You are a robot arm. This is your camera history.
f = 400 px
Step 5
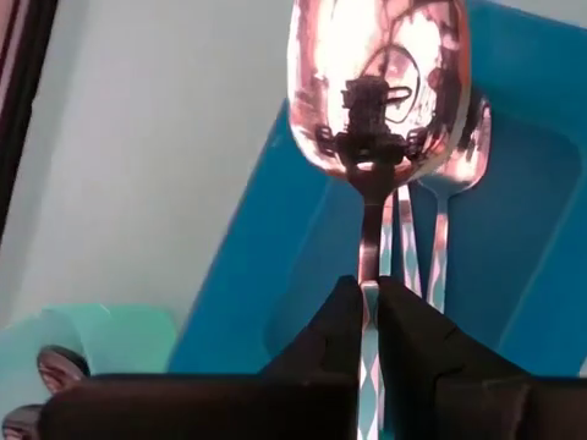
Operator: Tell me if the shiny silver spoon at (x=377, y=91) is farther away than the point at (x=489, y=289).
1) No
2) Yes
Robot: 1) No
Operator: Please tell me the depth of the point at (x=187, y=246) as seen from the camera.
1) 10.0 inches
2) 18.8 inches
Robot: 1) 10.0 inches
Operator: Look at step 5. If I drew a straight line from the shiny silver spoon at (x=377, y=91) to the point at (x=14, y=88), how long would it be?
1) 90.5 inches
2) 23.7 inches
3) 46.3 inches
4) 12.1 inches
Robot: 4) 12.1 inches
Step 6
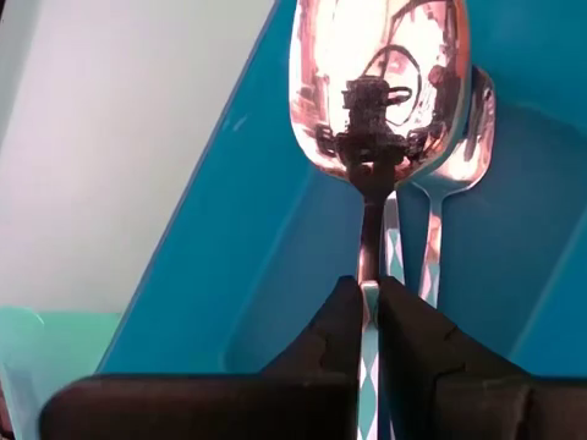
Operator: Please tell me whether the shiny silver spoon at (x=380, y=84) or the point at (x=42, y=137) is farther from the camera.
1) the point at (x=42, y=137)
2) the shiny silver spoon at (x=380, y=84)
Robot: 1) the point at (x=42, y=137)
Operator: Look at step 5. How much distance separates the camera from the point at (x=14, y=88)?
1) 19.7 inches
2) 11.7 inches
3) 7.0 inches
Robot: 2) 11.7 inches
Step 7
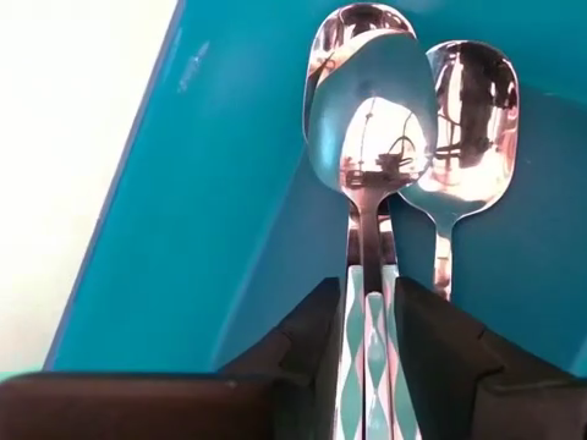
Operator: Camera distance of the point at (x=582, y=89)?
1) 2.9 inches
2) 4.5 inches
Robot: 2) 4.5 inches
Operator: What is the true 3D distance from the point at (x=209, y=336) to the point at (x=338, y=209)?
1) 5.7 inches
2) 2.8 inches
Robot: 2) 2.8 inches
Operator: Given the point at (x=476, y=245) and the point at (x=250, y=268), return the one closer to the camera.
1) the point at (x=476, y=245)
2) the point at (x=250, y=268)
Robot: 1) the point at (x=476, y=245)
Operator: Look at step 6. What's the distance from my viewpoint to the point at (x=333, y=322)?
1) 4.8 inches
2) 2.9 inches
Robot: 2) 2.9 inches
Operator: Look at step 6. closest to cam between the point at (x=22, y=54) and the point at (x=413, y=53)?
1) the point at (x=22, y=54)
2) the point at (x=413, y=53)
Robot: 2) the point at (x=413, y=53)
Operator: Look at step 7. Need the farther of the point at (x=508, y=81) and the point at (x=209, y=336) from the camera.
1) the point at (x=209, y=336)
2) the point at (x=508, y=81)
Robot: 1) the point at (x=209, y=336)
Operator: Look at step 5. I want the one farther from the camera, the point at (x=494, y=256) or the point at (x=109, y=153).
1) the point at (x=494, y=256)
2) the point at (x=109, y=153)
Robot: 2) the point at (x=109, y=153)
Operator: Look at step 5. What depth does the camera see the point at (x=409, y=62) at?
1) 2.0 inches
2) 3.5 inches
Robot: 2) 3.5 inches
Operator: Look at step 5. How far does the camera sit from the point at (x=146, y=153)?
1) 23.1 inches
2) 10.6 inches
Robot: 2) 10.6 inches
